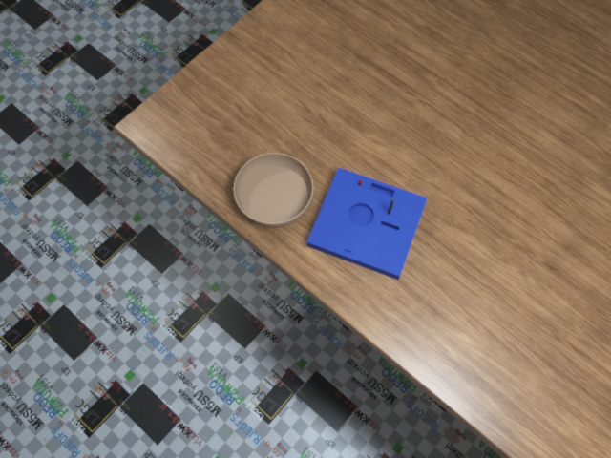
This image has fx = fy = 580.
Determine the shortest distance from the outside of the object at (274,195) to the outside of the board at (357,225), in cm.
Approx. 1.9 cm
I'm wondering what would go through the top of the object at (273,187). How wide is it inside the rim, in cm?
Approx. 12.9 cm
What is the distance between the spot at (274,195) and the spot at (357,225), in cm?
Approx. 15.1 cm
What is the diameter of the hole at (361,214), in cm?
Approx. 4.3 cm
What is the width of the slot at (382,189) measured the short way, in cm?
Approx. 1.3 cm
